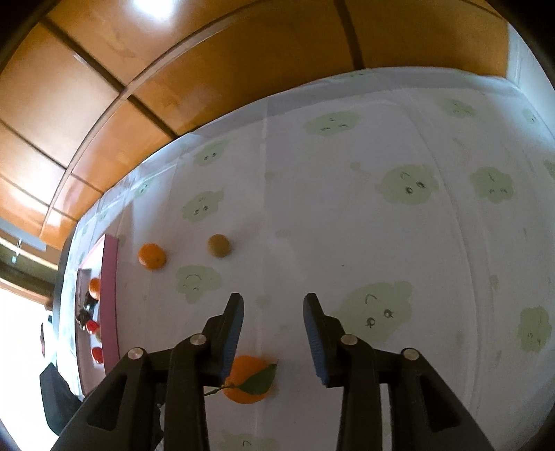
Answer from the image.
Q1. what is distance of point (346, 291) to the camera
A1. Looks like 6.0 in.

Q2. Need depth of point (125, 292) from the camera.
A2. Around 10.4 in.

Q3. Work out how far point (348, 252) is from the camera's viewpoint.
A3. It's 6.4 in away.

Q4. Between point (397, 230) and point (107, 222), which is further from where the shot was taken?
A4. Point (107, 222), it's more distant.

Q5. What's farther from the viewpoint: point (359, 333) or point (412, 109)?
A5. Point (412, 109) sits farther back.

